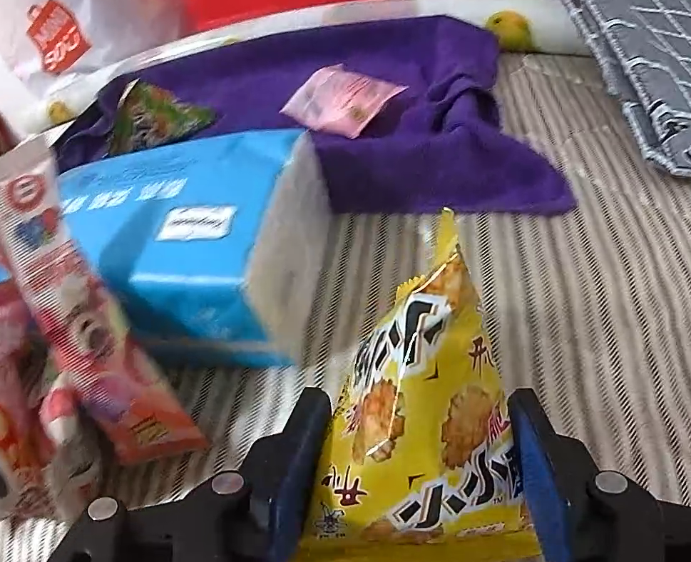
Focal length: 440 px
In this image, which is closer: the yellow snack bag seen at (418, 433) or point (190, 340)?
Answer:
Going with the yellow snack bag seen at (418, 433).
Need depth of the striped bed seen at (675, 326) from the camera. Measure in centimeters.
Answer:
Around 14.3 centimeters.
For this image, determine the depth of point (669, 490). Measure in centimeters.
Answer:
It's about 10.4 centimeters away.
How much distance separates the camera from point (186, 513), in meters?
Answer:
Somewhere near 0.071 meters.
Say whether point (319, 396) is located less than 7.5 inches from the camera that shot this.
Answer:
Yes.
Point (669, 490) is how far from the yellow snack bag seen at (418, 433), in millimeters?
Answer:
It comes to 98 millimeters.
